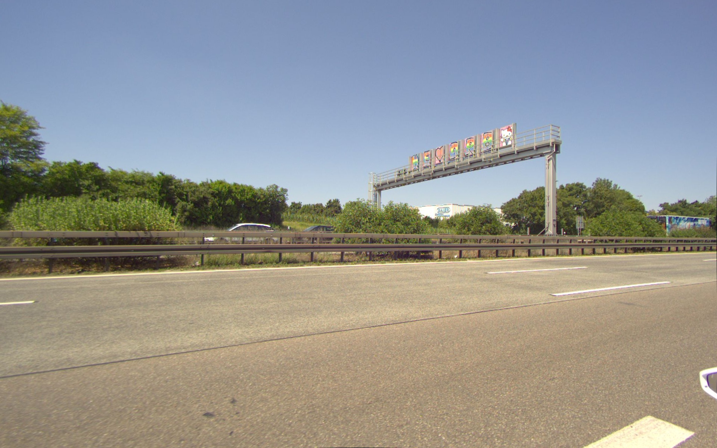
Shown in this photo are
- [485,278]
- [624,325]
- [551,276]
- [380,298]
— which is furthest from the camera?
[551,276]

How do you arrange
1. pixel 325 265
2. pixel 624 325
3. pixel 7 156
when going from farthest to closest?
pixel 7 156 > pixel 325 265 > pixel 624 325

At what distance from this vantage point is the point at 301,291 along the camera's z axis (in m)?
7.92

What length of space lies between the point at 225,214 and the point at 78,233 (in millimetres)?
25280

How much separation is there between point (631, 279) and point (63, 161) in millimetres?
37705

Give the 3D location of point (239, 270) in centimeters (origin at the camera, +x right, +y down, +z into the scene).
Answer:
(-369, 127, 1111)

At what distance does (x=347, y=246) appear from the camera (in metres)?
15.0

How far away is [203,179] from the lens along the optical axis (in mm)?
34920

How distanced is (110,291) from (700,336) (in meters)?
10.2

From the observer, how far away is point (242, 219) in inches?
1428

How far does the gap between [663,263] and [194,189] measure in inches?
1309

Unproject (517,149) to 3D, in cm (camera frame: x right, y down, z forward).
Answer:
(1113, -529, 2619)

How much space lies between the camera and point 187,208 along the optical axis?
33393 millimetres

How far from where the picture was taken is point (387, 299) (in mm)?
7283

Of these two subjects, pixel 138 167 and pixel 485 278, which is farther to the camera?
pixel 138 167

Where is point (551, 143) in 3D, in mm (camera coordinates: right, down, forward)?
(12389, -5231, 23973)

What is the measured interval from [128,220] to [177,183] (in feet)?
80.0

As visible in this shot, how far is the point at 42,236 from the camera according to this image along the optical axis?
437 inches

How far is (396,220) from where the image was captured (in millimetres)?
17512

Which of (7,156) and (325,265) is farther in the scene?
(7,156)

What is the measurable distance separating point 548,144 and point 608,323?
21.2 m

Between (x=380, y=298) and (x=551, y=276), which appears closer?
(x=380, y=298)

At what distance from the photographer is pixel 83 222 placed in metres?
10.9
